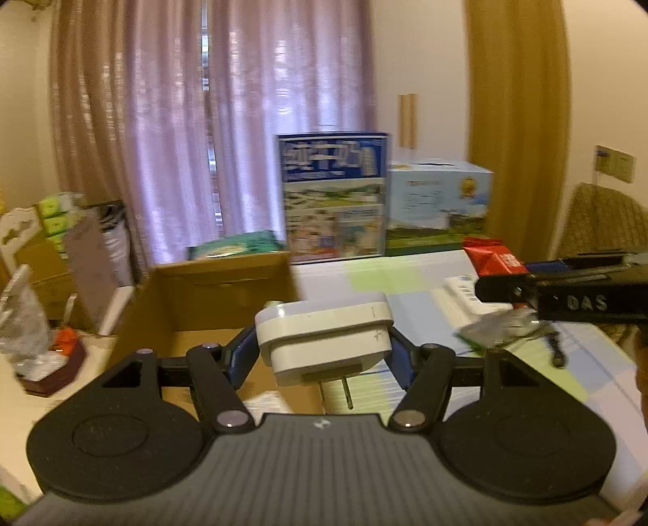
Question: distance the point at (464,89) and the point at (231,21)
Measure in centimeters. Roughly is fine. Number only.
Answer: 118

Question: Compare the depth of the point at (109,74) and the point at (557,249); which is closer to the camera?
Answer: point at (557,249)

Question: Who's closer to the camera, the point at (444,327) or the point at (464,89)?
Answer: point at (444,327)

